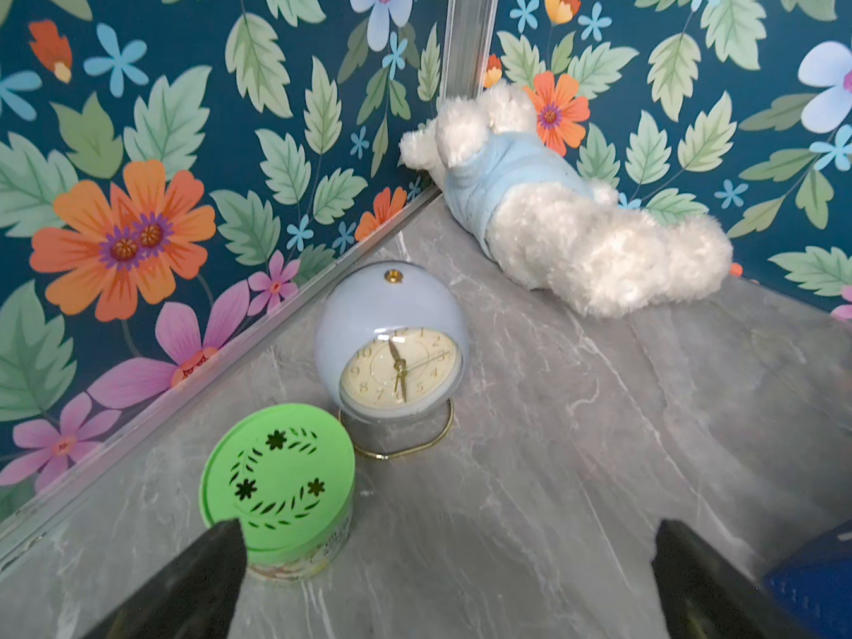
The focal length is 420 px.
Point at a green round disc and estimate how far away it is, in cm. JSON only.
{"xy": [280, 464], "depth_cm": 20.2}
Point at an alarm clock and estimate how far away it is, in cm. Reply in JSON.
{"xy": [394, 329], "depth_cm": 22.5}
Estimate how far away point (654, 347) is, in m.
0.353
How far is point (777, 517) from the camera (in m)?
0.268
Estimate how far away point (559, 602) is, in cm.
22.2
